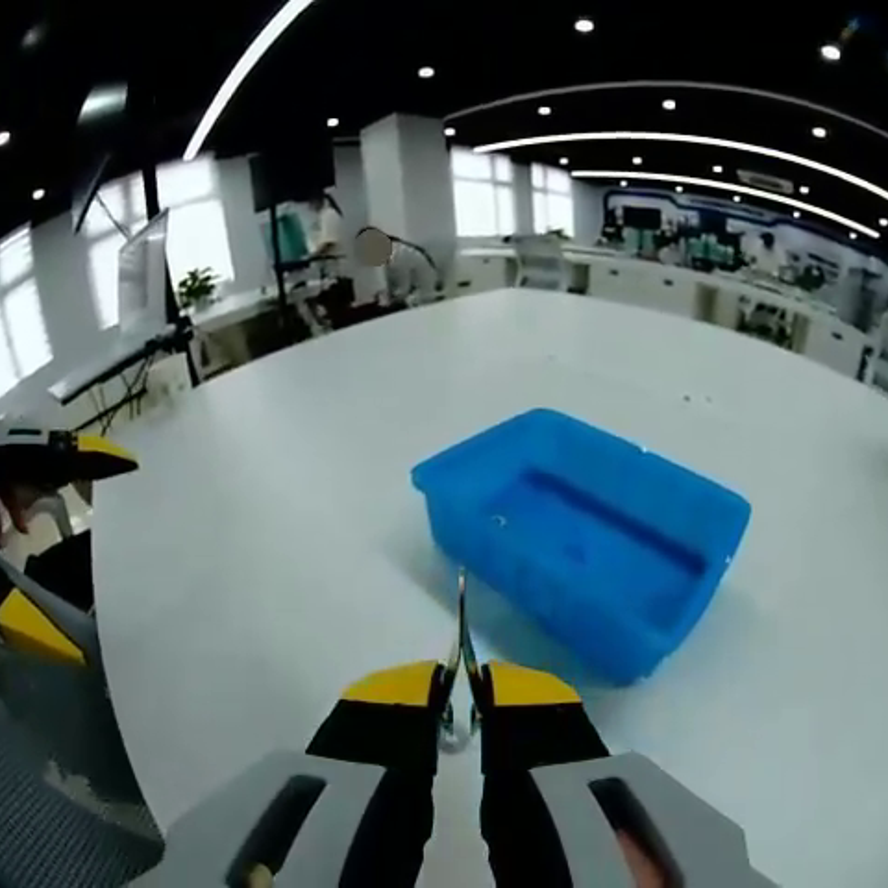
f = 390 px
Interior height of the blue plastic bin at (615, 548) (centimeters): 5
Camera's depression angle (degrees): 31
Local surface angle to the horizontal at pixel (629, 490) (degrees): 81
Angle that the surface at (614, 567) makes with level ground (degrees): 1
